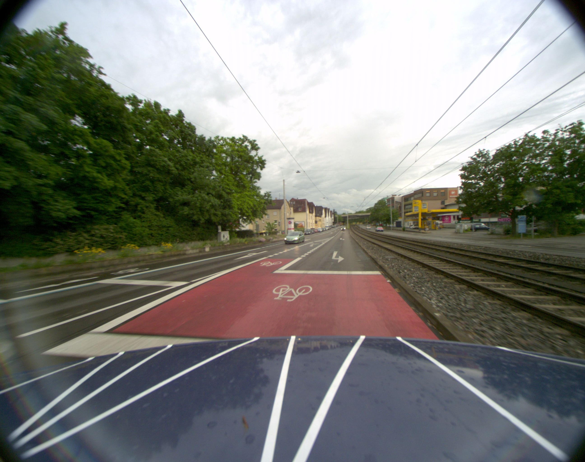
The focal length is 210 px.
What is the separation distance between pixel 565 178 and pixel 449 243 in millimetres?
16508

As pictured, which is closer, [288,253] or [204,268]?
[204,268]

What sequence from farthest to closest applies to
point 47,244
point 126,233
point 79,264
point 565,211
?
point 565,211 → point 126,233 → point 47,244 → point 79,264

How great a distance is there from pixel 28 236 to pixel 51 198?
277cm

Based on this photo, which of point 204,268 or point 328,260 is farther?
point 328,260

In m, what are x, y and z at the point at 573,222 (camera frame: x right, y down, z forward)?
(36.68, -1.34, 26.88)

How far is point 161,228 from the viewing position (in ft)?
54.8

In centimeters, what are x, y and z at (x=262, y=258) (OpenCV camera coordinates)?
(-192, 155, 1283)

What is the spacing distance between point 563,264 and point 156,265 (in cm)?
1885

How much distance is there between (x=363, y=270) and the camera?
26.1 ft

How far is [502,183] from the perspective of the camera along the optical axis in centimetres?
2376

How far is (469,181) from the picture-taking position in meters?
28.7

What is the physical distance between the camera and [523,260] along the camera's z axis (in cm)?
961

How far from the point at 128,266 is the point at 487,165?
37.7m

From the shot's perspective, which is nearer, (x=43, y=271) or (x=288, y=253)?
(x=43, y=271)

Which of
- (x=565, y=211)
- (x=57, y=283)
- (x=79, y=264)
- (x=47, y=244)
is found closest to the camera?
(x=57, y=283)

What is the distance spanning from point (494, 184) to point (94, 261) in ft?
129

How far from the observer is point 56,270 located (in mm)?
7849

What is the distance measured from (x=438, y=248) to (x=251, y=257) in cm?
1486

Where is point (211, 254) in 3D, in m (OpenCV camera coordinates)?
(-6.18, 1.63, 15.50)

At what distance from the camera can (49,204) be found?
890cm

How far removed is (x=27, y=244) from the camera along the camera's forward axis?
9996 mm

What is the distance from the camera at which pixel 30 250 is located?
9.78m
